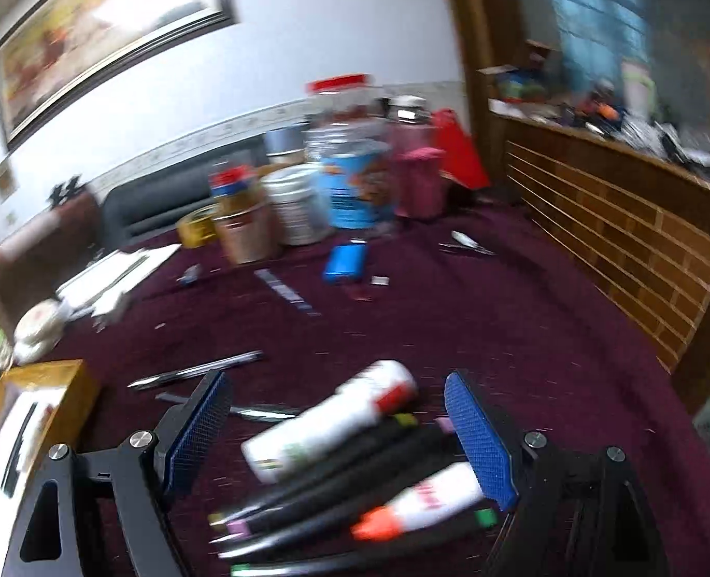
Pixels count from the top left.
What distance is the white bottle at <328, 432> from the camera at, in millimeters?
178 millimeters from the camera.
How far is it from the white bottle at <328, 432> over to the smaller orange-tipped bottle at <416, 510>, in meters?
Roughly 0.071 meters.
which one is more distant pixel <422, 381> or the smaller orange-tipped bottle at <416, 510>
pixel <422, 381>
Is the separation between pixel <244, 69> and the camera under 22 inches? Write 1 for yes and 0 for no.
0
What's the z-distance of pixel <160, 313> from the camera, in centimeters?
Looks like 36.7 centimeters.
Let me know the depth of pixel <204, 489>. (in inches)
That's 6.8 inches.
